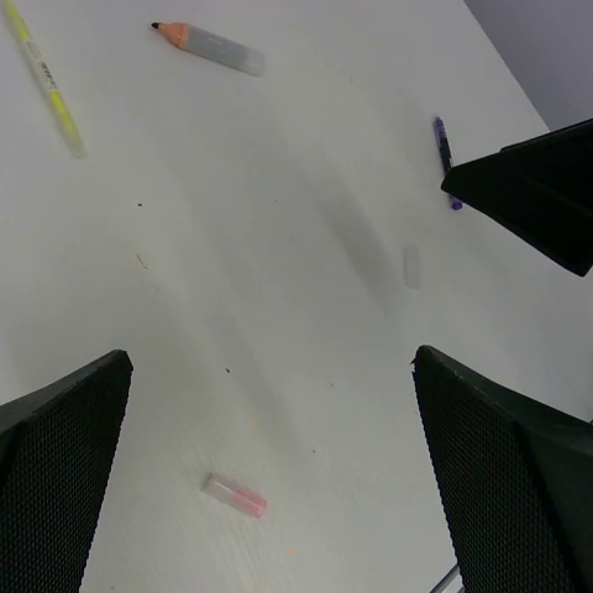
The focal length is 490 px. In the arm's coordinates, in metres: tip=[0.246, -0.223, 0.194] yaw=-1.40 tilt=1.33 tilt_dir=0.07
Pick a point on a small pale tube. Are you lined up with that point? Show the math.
Small pale tube: pixel (219, 487)
Where the gripper would land if lowered straight down: (155, 441)
Gap right in the picture ≈ 0.043 m
Gap up in the picture ≈ -0.027 m
Picture right, in the arm's axes = (cos(yaw), sin(yaw)) = (cos(-1.40), sin(-1.40)) = (0.170, -0.985)
Picture up, in the arm's axes = (-sin(yaw), cos(yaw)) = (0.985, 0.170)
Move = gap right · picture right + gap up · picture up = 0.043 · (0.170, -0.985) + (-0.027) · (0.985, 0.170) = (-0.019, -0.047) m
New position = tip + move = (0.246, -0.223) + (-0.019, -0.047) = (0.227, -0.270) m
Distance to move = √((-0.019)² + (-0.047)²) = 0.051 m
Lined up (within 0.02 m)? 0.051 ≥ 0.02, so no
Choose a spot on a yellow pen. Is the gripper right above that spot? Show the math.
Yellow pen: pixel (32, 52)
Where the gripper would land if lowered straight down: (155, 441)
Gap right in the picture ≈ -0.122 m
Gap up in the picture ≈ 0.274 m
Picture right, in the arm's axes = (cos(yaw), sin(yaw)) = (cos(-1.40), sin(-1.40)) = (0.170, -0.985)
Picture up, in the arm's axes = (-sin(yaw), cos(yaw)) = (0.985, 0.170)
Move = gap right · picture right + gap up · picture up = -0.122 · (0.170, -0.985) + 0.274 · (0.985, 0.170) = (0.249, 0.167) m
New position = tip + move = (0.246, -0.223) + (0.249, 0.167) = (0.495, -0.056) m
Distance to move = √(0.249² + 0.167²) = 0.300 m
Lined up (within 0.02 m)? 0.300 ≥ 0.02, so no
